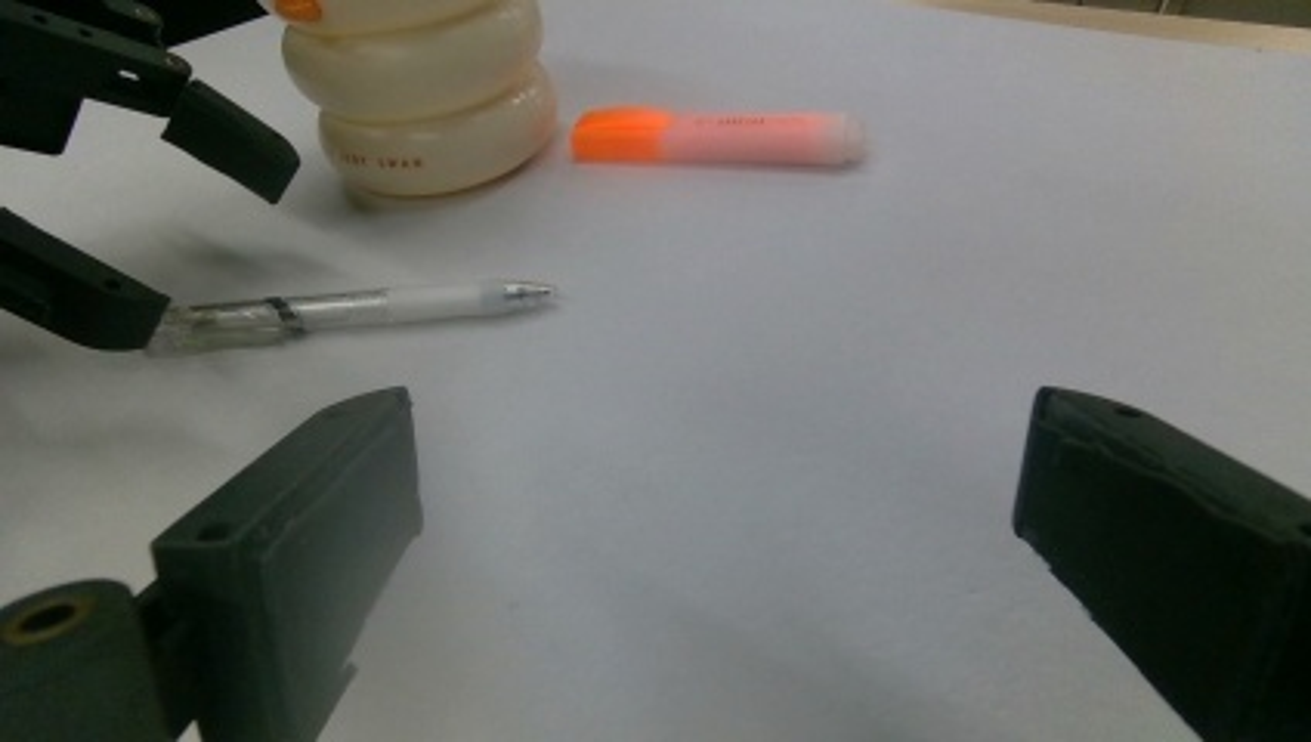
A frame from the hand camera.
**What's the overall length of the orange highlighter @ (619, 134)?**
118 millimeters

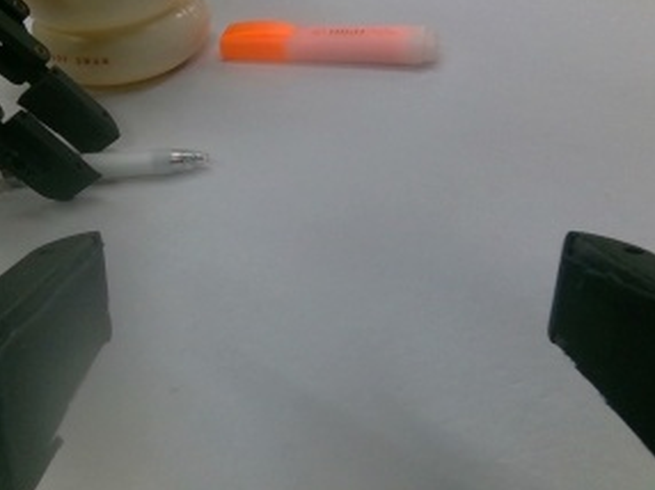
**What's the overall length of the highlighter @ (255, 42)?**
118 millimeters

